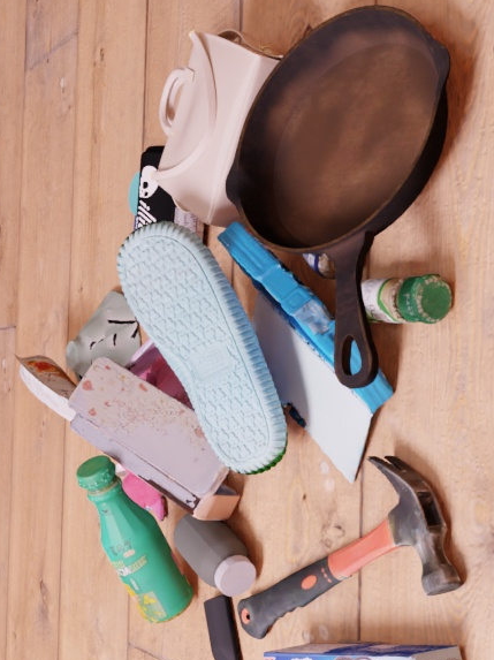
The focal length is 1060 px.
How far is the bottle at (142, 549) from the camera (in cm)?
120.3
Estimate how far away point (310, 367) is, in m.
0.991
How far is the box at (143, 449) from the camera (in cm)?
118.2
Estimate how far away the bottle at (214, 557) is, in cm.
114.7
